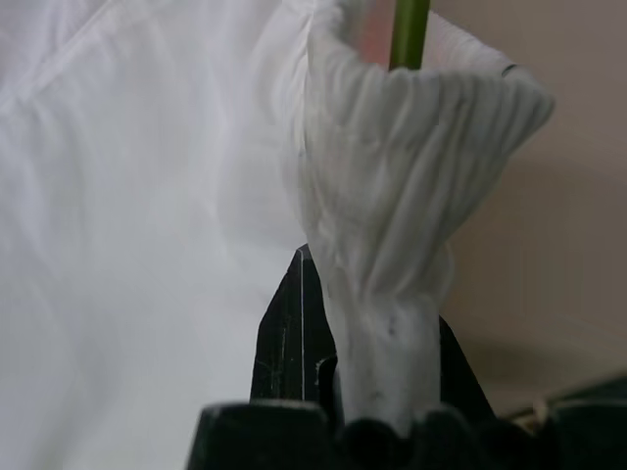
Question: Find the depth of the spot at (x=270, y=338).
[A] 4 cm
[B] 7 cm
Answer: B

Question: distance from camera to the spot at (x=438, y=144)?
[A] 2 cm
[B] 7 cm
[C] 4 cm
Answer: B

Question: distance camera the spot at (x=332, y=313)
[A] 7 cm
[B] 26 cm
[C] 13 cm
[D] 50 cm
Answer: A

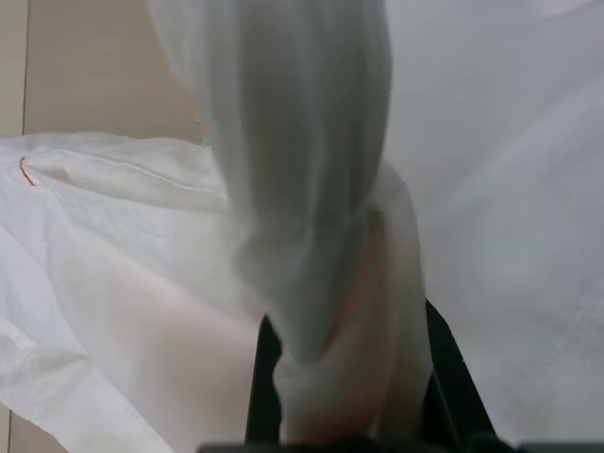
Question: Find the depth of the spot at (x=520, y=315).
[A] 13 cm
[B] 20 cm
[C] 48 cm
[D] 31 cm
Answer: A

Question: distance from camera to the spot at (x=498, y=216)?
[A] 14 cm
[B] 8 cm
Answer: A

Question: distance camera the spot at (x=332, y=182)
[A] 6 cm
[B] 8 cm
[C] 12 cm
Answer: B

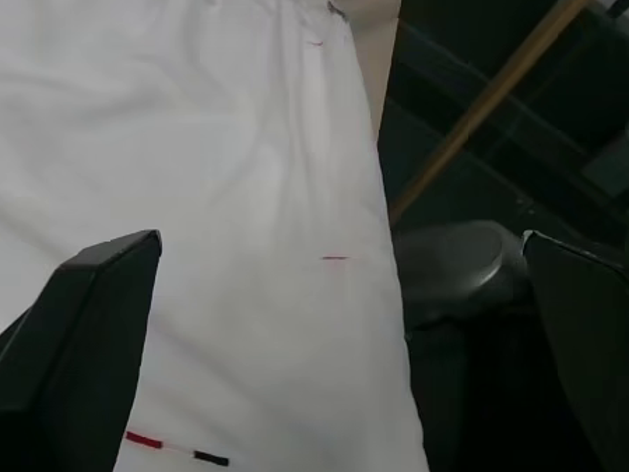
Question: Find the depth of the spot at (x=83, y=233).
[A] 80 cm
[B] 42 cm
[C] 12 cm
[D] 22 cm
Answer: D

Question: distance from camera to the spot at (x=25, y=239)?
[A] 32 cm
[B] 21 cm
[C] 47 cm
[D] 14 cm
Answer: B

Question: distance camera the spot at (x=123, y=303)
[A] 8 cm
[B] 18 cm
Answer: A

